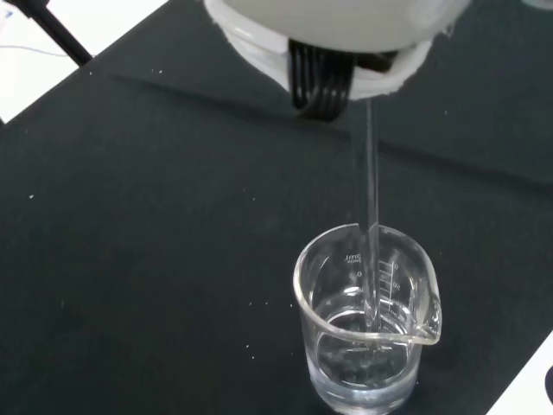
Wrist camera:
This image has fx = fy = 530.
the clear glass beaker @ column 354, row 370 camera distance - 26.1cm
